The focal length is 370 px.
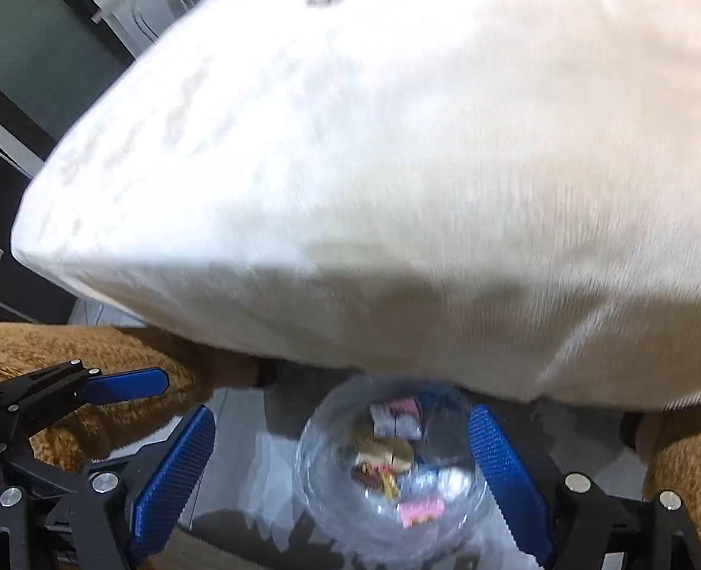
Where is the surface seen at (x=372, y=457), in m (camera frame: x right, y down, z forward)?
(0.034, 0.255, 0.505)

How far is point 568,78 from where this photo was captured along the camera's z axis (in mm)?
132

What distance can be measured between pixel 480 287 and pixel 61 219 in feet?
1.351

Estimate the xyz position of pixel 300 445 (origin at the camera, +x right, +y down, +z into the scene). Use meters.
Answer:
(-0.062, 0.202, 0.431)

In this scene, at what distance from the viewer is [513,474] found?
0.258 ft

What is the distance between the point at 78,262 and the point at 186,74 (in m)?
0.207

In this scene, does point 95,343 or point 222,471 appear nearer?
point 95,343

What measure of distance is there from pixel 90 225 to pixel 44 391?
7.14 inches

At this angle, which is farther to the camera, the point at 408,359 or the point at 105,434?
the point at 105,434

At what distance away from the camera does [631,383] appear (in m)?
0.161

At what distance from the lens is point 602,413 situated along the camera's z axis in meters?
0.432

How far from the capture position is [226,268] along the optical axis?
0.205 metres

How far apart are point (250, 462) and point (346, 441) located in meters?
0.228

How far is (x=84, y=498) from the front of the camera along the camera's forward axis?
2.17 inches

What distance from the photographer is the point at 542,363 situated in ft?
0.590

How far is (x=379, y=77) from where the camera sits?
17.8 centimetres

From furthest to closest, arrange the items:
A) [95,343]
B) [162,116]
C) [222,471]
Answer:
1. [222,471]
2. [95,343]
3. [162,116]

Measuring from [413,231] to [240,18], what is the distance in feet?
1.298

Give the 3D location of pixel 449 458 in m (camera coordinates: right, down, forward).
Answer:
(0.139, 0.237, 0.457)

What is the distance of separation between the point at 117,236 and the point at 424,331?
9.41 inches

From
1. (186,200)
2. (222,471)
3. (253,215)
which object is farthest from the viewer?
(222,471)

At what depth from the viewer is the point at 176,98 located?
0.876ft

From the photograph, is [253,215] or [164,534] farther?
[253,215]
